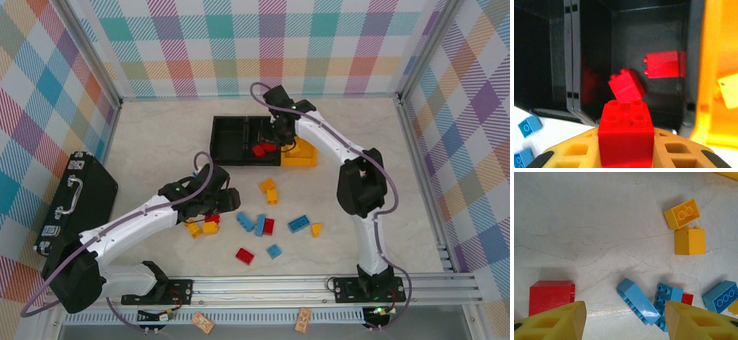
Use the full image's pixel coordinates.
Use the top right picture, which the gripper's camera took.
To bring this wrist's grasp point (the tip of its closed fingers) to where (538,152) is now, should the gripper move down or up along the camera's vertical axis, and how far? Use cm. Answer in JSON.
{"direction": "down", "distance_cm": 11.1}

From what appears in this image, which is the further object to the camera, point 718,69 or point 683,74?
point 718,69

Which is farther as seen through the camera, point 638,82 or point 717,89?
point 638,82

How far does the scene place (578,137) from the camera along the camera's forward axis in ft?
0.249

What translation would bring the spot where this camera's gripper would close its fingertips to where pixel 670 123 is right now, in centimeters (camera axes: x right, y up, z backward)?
(5.3, -1.1, -7.1)

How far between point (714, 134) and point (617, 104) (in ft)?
0.376

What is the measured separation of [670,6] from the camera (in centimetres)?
17.6

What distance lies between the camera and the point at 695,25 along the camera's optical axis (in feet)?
0.343

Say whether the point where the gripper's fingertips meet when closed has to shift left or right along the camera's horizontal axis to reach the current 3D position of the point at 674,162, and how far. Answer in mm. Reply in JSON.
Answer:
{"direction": "right", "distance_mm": 19}

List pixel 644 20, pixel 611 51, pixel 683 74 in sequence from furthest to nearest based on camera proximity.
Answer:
pixel 611 51
pixel 644 20
pixel 683 74

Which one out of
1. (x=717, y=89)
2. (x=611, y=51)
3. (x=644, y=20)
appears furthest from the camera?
(x=611, y=51)

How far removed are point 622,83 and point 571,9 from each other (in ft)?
0.322

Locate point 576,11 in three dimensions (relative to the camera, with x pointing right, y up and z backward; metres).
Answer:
(-0.047, 0.072, -0.135)

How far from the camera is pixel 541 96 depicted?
234mm

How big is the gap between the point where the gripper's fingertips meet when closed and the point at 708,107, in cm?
6.7

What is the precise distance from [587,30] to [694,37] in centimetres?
10.6

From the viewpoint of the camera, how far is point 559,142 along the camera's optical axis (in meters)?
0.271

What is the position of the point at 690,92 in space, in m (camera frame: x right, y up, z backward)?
(0.053, -0.007, -0.110)

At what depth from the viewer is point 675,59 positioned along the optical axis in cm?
16.5

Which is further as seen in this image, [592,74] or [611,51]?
[611,51]

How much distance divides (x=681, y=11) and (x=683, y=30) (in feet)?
0.151

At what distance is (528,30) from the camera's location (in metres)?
0.207

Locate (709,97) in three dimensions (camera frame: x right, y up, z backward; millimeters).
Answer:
(66, -10, -105)

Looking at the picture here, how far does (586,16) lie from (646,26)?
3.25 inches

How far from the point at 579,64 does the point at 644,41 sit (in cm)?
9.9

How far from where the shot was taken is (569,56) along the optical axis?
14.4 centimetres

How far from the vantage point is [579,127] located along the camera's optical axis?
24.8 centimetres
